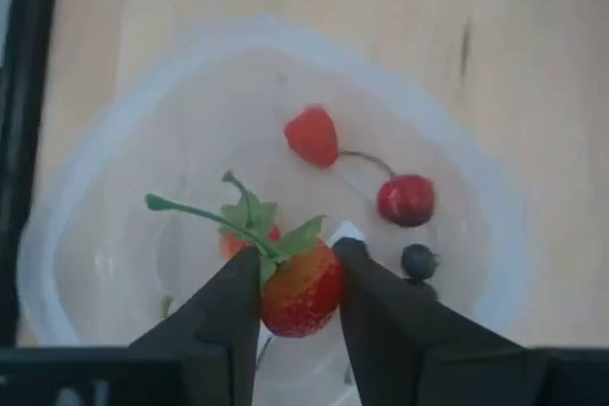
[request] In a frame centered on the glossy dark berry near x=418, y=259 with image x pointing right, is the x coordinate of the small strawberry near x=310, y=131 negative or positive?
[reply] negative
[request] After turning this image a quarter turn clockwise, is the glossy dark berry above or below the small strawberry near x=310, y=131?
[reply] below
